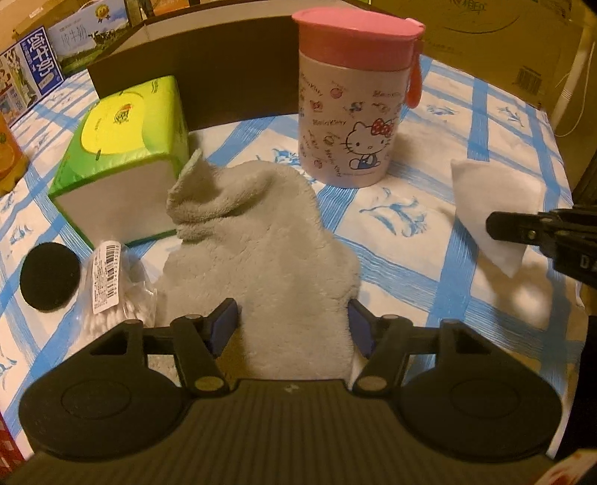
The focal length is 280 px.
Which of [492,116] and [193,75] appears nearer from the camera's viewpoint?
[193,75]

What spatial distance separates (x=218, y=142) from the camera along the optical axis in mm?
270

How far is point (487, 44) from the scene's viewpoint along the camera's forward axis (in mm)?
329

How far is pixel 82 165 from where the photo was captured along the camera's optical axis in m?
0.14

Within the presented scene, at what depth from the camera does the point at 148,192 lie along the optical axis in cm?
16.8

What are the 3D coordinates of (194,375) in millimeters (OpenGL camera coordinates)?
(-25, -37, -64)

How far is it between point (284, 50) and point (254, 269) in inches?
8.14

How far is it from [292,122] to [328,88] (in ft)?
0.41

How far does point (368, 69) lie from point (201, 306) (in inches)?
7.18

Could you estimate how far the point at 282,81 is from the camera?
0.839 feet

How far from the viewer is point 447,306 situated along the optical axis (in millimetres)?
170

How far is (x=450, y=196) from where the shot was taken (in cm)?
22.6

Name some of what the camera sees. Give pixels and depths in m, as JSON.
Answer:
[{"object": "pale canister", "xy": [350, 111], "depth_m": 0.174}, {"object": "grey towel", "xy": [261, 243], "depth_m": 0.185}, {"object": "green tissue pack", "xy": [123, 149], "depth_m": 0.149}]

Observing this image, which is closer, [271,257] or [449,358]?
[449,358]

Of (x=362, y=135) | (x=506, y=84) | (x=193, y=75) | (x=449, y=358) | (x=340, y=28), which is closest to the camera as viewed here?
(x=449, y=358)

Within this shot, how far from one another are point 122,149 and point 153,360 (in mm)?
134

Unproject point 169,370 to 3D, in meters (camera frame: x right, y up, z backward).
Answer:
(-0.071, -0.080, -0.140)

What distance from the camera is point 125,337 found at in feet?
0.26
